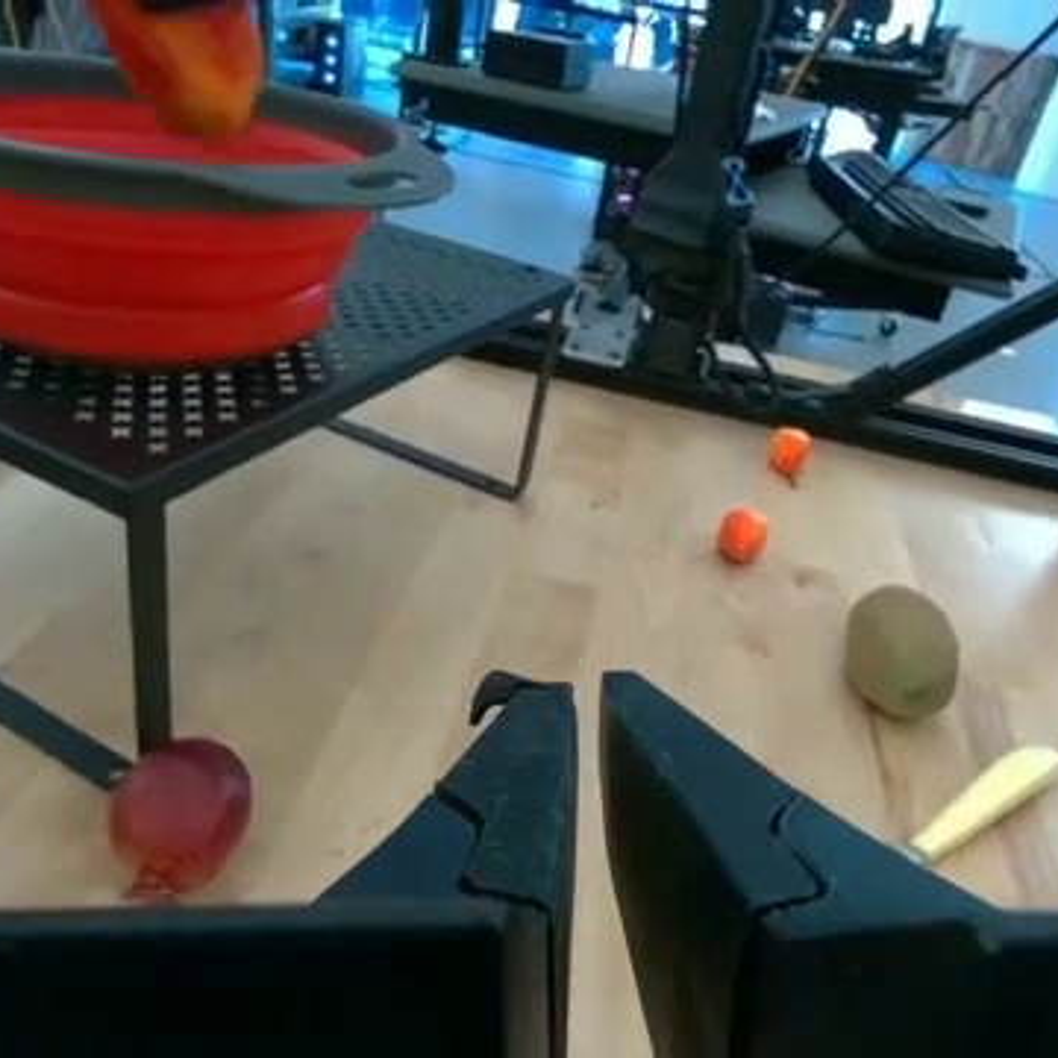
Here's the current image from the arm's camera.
To keep a tool well away from the kiwi, on which side of the fruit @ (x=180, y=794) should it wait, right or left in the image?
Options: left | right
left
Would the left-right distance between the kiwi and the fruit @ (x=180, y=794) start shrinking if the kiwi rolled toward the left of the picture?
Options: no | yes
yes
